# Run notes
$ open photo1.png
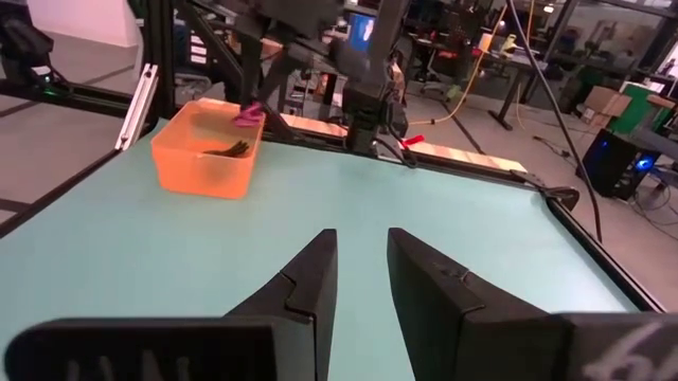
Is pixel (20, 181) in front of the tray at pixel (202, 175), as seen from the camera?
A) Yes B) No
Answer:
B
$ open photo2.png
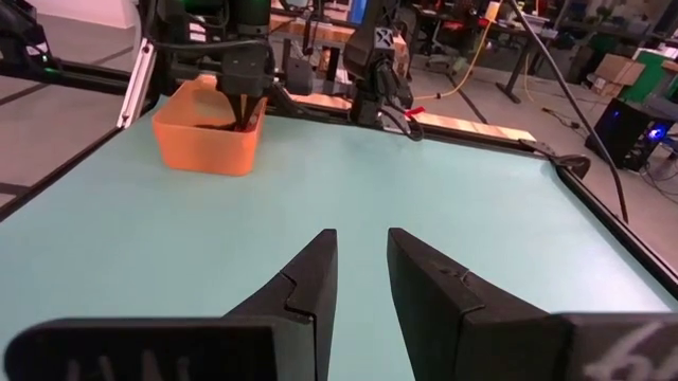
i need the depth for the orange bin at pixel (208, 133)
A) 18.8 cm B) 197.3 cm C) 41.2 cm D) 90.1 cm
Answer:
C
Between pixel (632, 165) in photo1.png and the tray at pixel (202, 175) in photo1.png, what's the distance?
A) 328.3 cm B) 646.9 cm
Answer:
A
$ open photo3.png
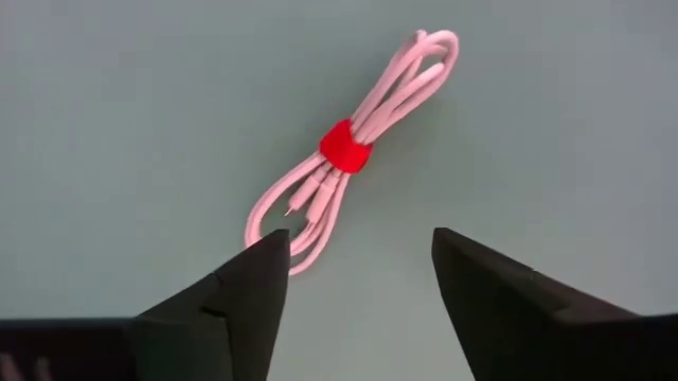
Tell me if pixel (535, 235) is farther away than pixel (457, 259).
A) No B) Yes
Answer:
B
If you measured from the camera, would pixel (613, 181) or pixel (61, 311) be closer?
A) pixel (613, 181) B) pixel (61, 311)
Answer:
A
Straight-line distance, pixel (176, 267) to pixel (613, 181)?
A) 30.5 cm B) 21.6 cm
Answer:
B
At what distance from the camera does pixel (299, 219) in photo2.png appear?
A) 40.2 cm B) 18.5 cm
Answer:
A
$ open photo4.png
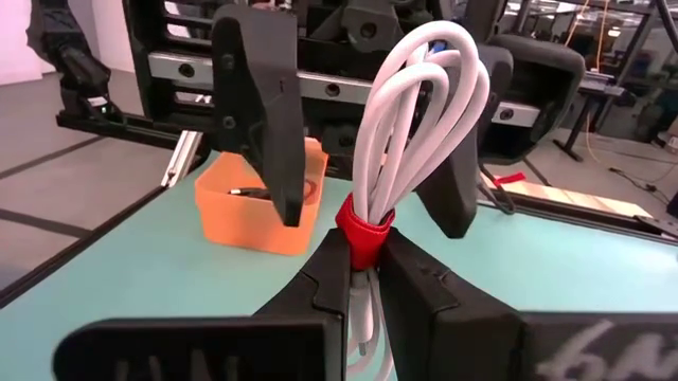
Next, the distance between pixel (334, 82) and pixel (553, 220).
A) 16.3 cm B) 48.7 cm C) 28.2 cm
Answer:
B
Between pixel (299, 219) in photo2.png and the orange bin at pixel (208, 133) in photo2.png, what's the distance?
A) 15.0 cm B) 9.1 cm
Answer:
A
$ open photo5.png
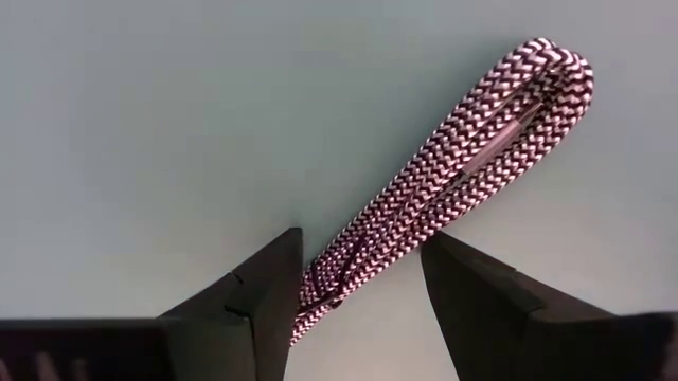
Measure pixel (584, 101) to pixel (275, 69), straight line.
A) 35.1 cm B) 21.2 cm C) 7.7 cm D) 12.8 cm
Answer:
C
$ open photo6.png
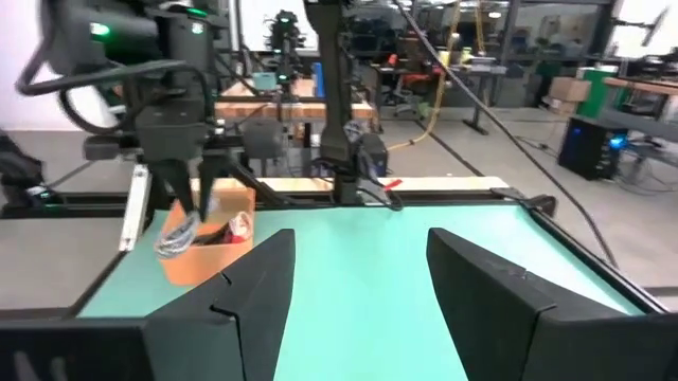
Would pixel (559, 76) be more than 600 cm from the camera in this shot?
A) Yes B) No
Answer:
B
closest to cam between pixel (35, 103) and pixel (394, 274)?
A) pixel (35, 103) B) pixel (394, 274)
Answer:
B
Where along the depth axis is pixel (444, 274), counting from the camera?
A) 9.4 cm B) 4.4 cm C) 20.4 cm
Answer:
A
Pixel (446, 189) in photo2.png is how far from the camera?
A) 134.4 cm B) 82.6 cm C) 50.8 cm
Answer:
C
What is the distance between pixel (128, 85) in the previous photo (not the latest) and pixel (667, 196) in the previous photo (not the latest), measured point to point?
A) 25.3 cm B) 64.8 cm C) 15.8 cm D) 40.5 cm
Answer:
C
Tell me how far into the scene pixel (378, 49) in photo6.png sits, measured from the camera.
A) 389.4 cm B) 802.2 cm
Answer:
A
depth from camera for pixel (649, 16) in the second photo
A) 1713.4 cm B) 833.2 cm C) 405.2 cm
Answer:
C
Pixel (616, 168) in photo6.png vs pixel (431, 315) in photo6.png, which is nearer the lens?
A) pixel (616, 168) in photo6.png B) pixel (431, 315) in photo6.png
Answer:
B
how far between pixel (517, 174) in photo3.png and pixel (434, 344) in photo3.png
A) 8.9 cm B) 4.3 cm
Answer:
A
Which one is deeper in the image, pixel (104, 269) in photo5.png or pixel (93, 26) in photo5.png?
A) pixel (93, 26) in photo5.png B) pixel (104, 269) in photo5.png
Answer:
B
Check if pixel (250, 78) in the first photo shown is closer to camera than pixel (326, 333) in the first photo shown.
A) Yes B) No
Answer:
B
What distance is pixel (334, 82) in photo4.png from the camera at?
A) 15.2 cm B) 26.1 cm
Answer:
A
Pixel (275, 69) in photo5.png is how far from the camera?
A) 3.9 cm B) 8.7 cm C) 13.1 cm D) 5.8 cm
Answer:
B
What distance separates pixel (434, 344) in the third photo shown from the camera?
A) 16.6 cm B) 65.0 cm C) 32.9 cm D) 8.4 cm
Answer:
A
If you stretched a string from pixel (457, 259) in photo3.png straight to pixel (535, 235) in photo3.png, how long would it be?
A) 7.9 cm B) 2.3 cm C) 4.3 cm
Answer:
A
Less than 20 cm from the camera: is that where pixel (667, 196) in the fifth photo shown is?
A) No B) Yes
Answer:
B
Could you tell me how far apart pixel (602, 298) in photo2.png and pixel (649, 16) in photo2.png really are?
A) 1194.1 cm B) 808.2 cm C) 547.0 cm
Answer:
C
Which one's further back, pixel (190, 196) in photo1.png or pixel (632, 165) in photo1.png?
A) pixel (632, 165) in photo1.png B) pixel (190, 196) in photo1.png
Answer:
A
